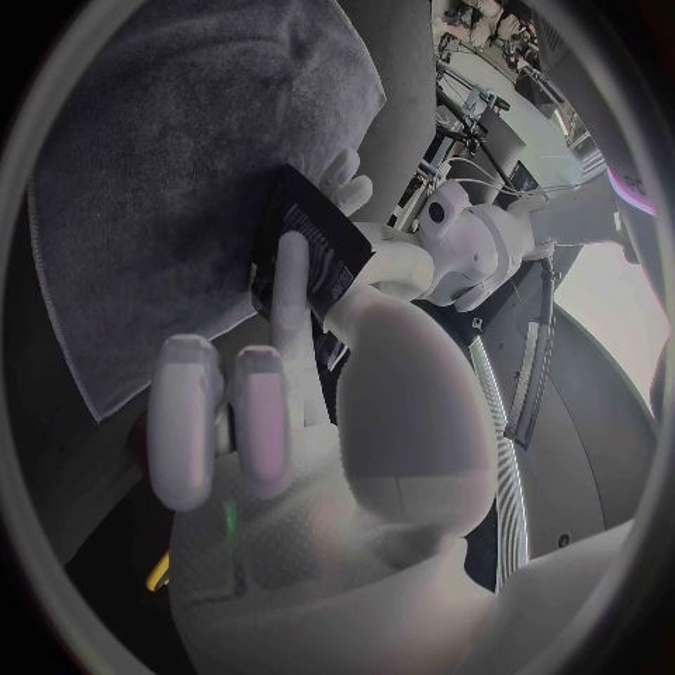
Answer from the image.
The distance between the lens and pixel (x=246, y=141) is 10 cm.
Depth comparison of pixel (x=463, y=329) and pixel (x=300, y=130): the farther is pixel (x=463, y=329).
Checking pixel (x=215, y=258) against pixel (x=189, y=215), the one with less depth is pixel (x=189, y=215).
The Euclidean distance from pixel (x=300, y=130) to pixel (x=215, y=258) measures 12 cm.
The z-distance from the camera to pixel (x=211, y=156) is 9 cm.
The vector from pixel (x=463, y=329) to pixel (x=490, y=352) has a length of 53 cm.
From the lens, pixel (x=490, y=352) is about 203 cm away.
